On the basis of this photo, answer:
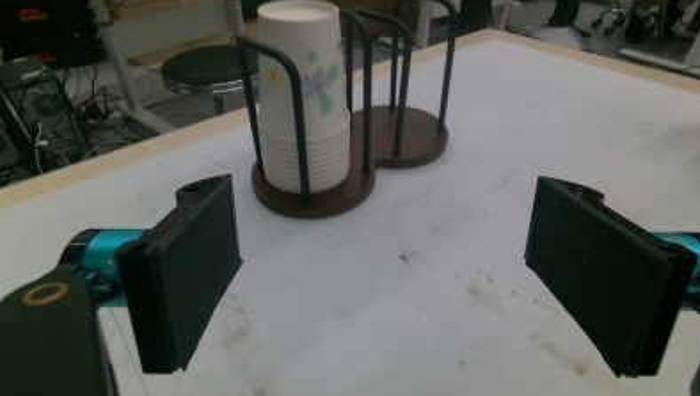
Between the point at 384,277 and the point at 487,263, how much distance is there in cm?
7.3

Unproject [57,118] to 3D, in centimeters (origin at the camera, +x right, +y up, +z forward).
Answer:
(-100.2, 27.4, 130.4)

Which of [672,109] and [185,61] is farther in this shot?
[185,61]

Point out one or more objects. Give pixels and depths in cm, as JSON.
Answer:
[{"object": "holder", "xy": [400, 139], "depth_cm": 33.9}]

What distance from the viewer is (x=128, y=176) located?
0.340 m

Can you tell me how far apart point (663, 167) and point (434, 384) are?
0.321 meters

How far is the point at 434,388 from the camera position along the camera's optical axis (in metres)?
0.200

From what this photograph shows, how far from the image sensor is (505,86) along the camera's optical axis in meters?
0.499

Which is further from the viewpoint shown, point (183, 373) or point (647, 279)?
point (183, 373)

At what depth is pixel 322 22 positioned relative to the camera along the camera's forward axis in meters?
0.238

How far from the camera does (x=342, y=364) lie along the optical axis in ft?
0.685

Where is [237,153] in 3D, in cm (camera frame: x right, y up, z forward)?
(-10.9, 4.3, 37.1)

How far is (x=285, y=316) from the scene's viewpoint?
23.1 cm

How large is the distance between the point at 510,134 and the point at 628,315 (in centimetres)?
36.3

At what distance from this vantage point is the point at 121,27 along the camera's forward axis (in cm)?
147.7

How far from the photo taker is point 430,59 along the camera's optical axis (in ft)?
1.878

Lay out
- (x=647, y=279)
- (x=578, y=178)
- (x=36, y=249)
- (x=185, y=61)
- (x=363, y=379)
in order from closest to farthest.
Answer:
(x=647, y=279), (x=363, y=379), (x=36, y=249), (x=578, y=178), (x=185, y=61)

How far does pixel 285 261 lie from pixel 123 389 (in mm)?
113
